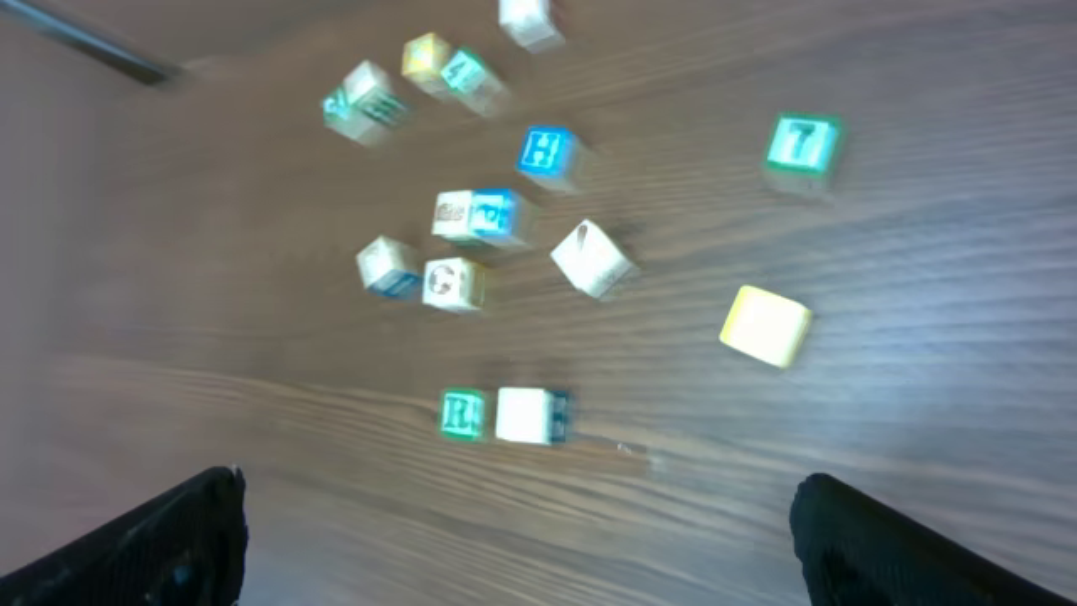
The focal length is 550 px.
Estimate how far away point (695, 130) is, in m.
0.321
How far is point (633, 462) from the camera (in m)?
0.301
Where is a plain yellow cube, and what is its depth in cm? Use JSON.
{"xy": [766, 324], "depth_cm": 25.2}
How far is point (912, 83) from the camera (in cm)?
26.7
